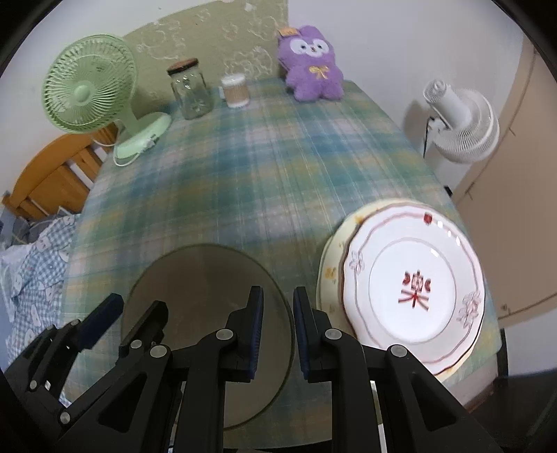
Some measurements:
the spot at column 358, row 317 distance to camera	16.1 centimetres
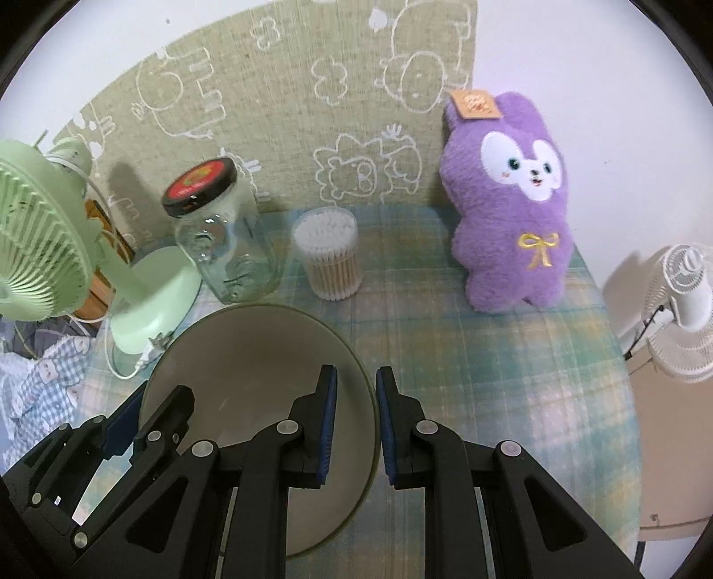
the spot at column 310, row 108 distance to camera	22.9 centimetres
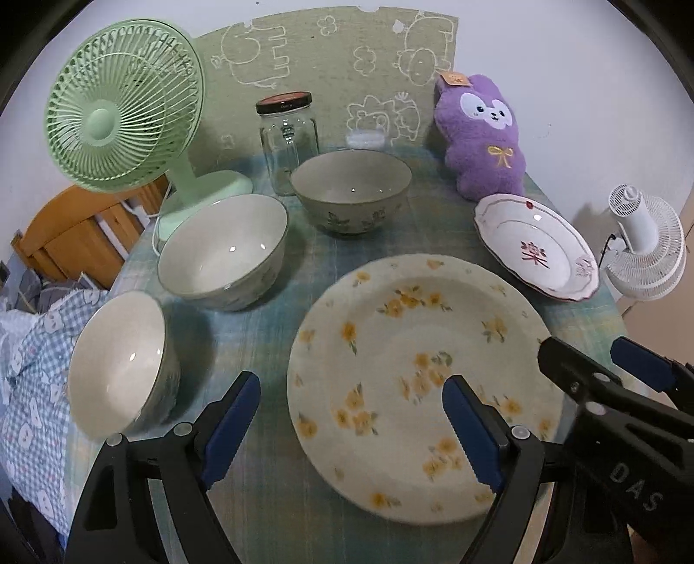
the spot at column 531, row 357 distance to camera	16.7 centimetres
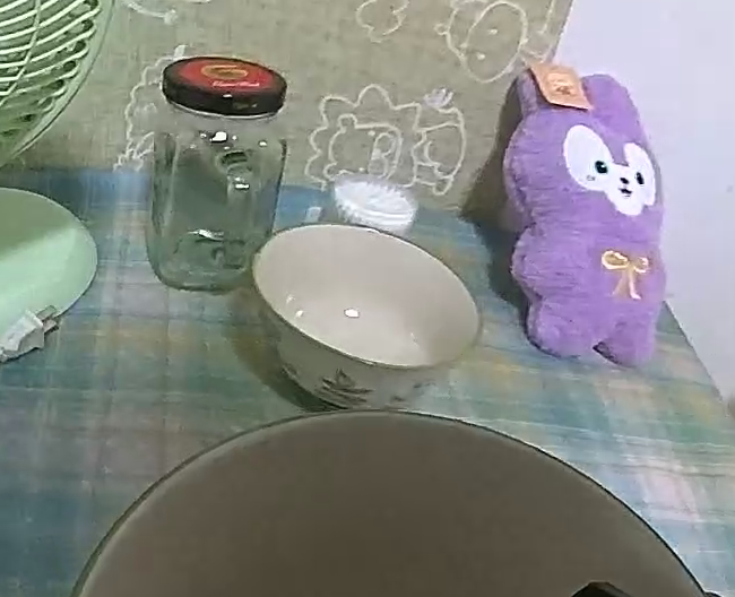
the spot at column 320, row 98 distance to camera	52.7 centimetres
